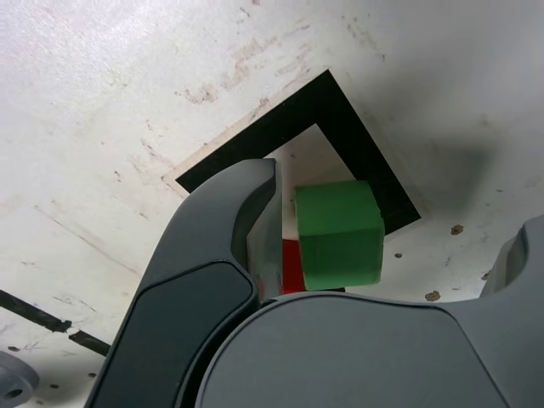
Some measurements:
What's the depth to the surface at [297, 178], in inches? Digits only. 7.1
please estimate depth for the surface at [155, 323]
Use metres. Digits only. 0.066
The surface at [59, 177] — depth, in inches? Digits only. 7.1
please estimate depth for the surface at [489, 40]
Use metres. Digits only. 0.139
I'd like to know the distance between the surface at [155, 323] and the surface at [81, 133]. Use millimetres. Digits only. 135
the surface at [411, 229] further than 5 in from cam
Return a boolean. true
